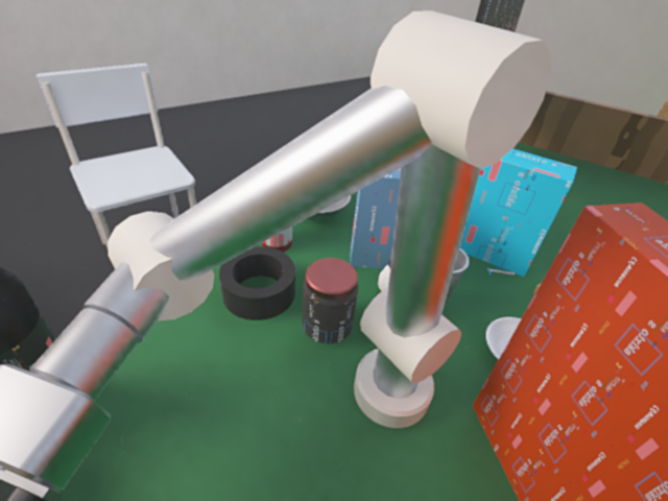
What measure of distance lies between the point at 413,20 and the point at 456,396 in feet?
1.454

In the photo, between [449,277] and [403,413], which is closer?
[449,277]

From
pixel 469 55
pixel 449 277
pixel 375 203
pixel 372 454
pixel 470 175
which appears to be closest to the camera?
pixel 469 55

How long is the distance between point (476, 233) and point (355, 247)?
224 millimetres

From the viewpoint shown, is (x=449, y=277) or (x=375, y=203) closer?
(x=449, y=277)

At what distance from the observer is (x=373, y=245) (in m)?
0.666

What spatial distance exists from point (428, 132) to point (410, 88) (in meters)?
0.028

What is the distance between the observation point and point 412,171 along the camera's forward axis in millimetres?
279

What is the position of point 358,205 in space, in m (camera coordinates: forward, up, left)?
(0.616, 0.070, -0.038)

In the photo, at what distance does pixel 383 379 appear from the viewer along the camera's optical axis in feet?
1.519

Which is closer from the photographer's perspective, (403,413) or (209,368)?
(403,413)

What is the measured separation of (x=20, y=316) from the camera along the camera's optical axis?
14.03 inches

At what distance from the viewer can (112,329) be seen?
31.8cm

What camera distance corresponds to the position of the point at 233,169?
2808 mm

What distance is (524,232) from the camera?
0.666 meters

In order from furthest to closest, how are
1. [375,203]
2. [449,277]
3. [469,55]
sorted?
1. [375,203]
2. [449,277]
3. [469,55]

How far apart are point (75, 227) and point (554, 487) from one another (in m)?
2.472

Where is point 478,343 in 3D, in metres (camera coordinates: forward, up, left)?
(0.588, -0.137, -0.212)

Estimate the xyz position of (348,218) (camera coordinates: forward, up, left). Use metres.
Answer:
(0.808, 0.064, -0.028)

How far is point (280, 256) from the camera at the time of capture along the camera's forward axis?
63.3 centimetres

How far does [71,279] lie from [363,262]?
1781 millimetres

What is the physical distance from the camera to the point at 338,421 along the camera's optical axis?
483 mm

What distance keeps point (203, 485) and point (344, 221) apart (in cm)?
51.2
